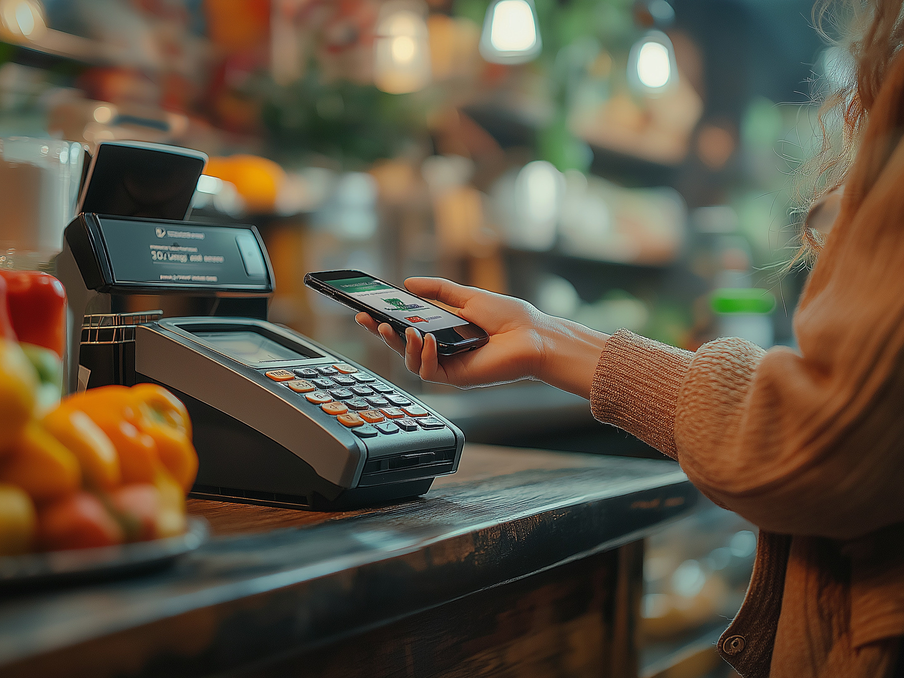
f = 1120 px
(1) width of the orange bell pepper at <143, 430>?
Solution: 8.8 centimeters
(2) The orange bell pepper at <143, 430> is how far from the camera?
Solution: 72.6 centimeters
